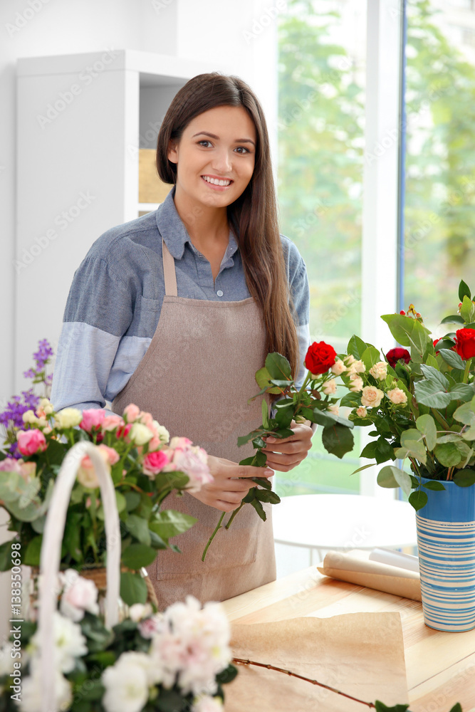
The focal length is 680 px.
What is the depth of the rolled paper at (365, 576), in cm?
129.0
